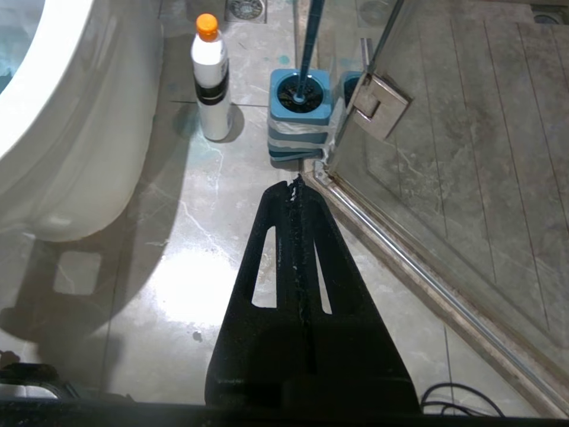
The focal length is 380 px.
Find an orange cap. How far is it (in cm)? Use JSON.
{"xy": [205, 21], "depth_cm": 54.3}
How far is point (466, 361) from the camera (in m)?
0.652
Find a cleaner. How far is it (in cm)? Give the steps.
Position in the image: (208, 48)
Endpoints: (194, 79), (228, 74)
Size in pixels = sqrt((228 - 194)^2 + (79 - 74)^2) = 34 px
True size ≈ 5.5 cm
Depth = focal length * true size / size in pixels = 380 * 5.5 / 34 = 61.5 cm
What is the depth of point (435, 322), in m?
0.670
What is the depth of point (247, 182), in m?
0.750
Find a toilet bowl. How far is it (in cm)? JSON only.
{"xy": [16, 80], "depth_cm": 35.0}
